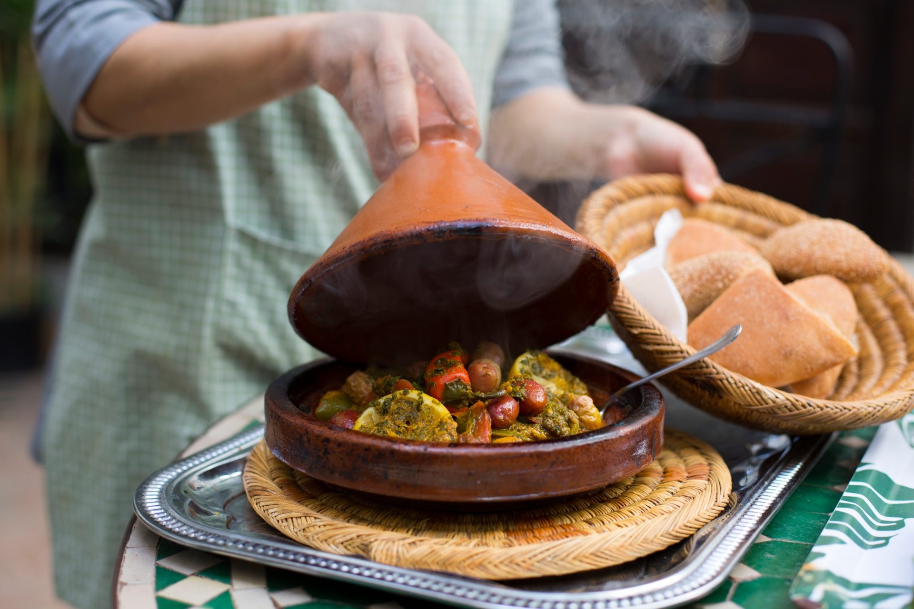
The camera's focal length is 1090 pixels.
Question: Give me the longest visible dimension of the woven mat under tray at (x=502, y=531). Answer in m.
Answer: 0.283 meters

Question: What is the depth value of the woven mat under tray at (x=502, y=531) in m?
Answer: 0.655 meters

